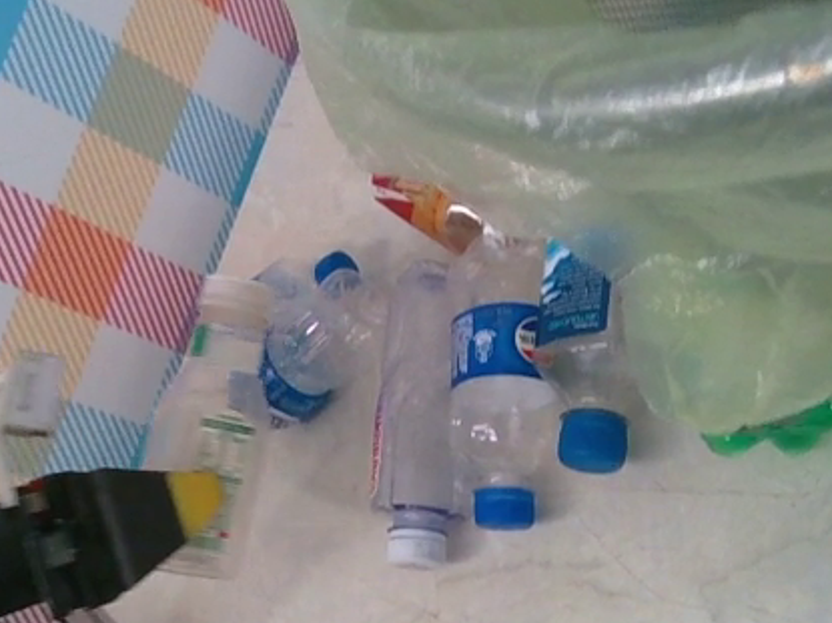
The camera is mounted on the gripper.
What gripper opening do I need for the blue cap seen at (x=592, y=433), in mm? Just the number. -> 30
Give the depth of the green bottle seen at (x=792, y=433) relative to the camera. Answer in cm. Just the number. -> 31.0
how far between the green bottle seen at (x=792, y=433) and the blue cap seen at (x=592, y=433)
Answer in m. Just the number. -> 0.079
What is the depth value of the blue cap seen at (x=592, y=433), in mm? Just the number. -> 360
